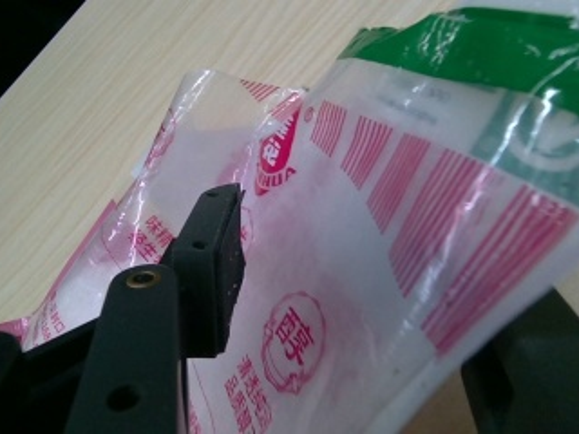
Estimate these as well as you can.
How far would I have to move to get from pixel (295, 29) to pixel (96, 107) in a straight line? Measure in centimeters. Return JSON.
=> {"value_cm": 15.5}
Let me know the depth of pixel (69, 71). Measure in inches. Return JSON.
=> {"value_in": 12.5}
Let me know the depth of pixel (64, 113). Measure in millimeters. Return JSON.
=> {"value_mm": 290}
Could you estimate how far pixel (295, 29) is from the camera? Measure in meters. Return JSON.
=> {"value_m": 0.198}
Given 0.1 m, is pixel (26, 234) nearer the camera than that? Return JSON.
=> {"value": false}
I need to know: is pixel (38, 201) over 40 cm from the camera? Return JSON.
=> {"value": false}
